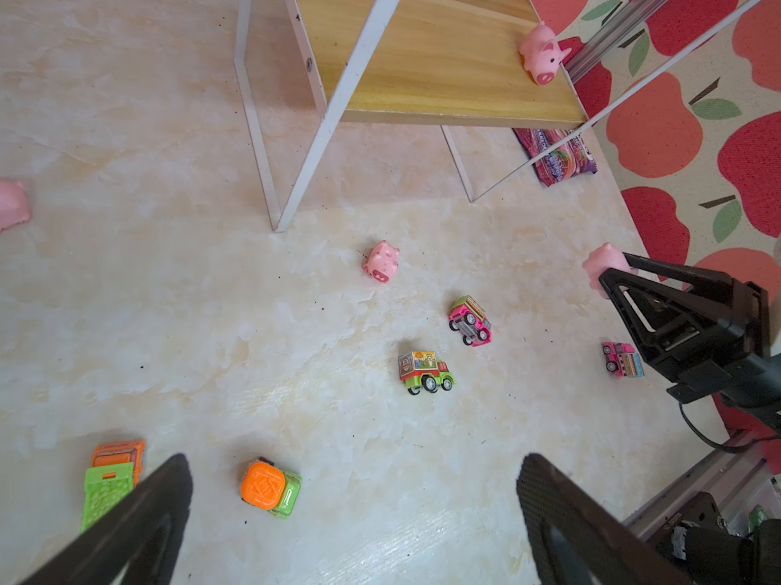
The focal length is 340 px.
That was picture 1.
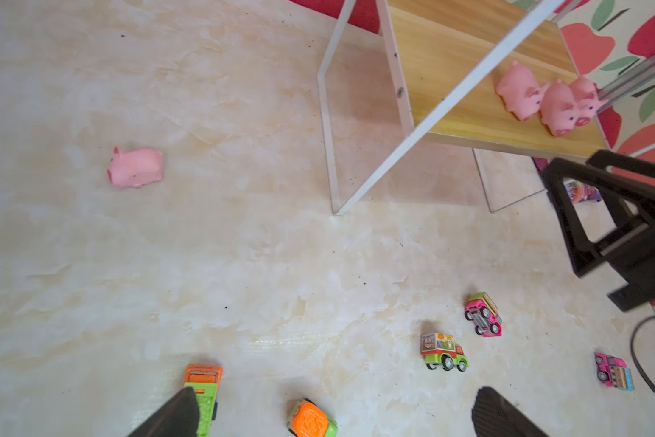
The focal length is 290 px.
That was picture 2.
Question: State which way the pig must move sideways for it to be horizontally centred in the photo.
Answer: left

